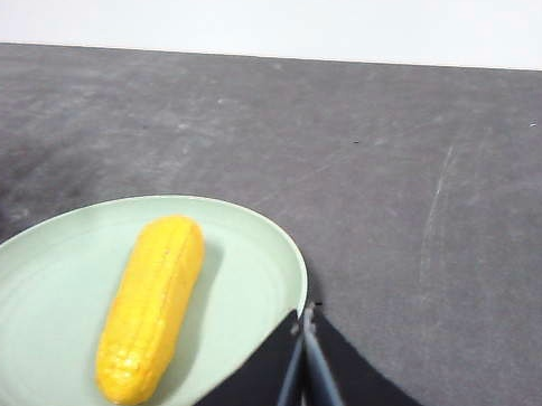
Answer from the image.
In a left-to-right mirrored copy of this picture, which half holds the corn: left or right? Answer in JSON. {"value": "right"}
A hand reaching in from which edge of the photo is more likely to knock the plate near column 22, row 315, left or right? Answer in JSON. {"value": "left"}
